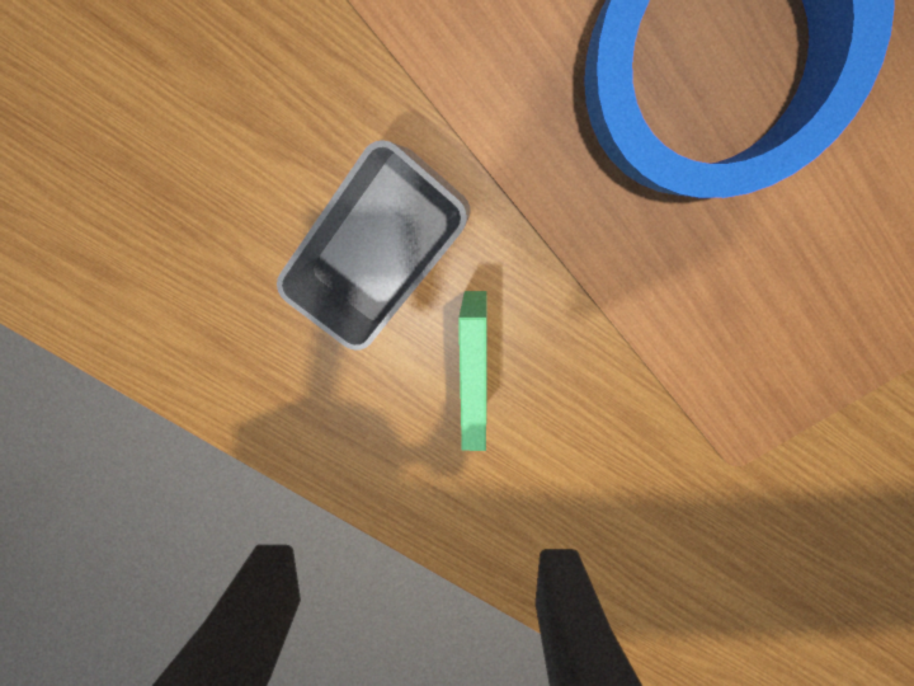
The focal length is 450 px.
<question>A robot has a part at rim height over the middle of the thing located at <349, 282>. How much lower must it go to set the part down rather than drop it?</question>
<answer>3.7cm</answer>
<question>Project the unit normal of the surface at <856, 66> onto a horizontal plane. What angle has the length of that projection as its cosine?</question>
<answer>90°</answer>
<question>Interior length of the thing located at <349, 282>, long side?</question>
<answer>7.6cm</answer>
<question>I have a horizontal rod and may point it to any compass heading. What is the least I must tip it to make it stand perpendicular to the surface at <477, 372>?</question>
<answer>88°</answer>
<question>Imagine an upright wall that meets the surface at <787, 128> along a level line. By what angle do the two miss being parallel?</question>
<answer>0°</answer>
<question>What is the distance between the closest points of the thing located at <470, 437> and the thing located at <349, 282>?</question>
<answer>2.1cm</answer>
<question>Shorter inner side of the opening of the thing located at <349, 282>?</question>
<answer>4.4cm</answer>
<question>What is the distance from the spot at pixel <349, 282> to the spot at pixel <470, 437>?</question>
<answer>9.8cm</answer>
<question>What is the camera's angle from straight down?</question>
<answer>21°</answer>
